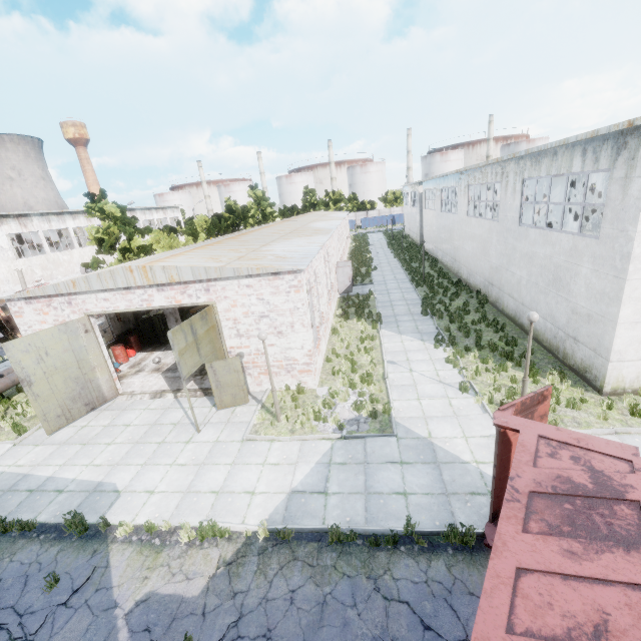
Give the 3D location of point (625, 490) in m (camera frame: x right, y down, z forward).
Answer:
(3.94, 2.20, 4.14)

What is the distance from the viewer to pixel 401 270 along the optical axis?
30984 mm

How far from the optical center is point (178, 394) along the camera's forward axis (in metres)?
14.0

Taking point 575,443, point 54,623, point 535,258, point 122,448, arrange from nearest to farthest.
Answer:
point 575,443 < point 54,623 < point 122,448 < point 535,258

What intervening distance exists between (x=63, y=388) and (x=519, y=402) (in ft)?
50.2

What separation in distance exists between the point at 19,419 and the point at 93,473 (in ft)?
22.5

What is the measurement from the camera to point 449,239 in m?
28.0

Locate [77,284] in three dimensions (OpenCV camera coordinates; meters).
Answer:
(-9.43, -1.38, 12.45)

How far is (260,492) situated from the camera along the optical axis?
28.4 ft

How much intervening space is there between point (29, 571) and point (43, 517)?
1.69 meters

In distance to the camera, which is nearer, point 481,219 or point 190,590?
point 190,590

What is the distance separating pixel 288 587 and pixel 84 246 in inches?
2110

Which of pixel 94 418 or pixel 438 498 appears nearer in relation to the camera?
pixel 438 498

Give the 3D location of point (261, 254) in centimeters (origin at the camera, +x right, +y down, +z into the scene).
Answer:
(-254, -284, 1388)

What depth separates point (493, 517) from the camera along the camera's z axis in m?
6.90

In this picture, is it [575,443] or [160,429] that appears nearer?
[575,443]

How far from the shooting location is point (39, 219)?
120 feet

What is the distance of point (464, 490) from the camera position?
314 inches

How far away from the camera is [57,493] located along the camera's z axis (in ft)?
31.3

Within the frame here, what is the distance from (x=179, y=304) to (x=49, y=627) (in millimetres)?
9092

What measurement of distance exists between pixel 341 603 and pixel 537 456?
4.54m

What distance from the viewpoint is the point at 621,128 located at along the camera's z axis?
852cm

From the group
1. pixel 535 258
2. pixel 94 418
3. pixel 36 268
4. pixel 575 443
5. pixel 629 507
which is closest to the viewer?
pixel 629 507
